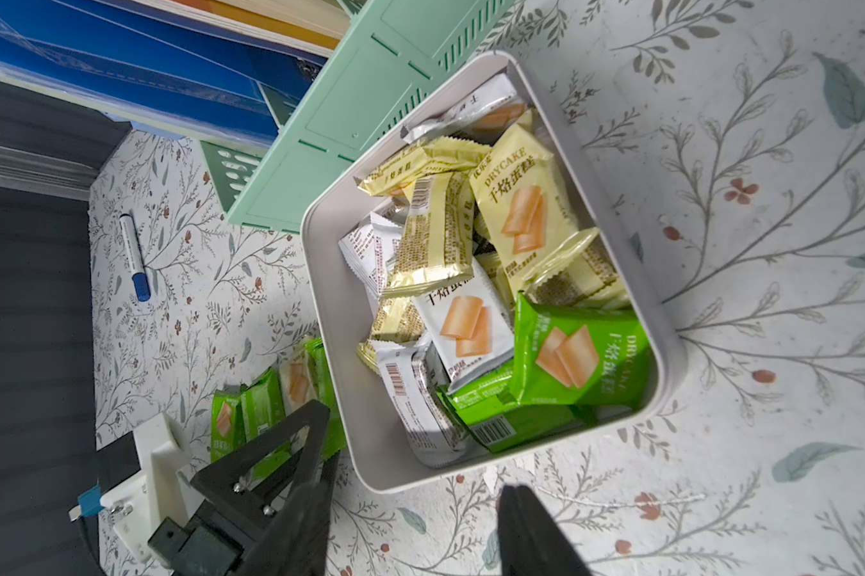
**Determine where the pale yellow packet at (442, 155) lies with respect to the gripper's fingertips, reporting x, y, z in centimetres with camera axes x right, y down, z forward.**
(1.4, -10.6, 14.8)

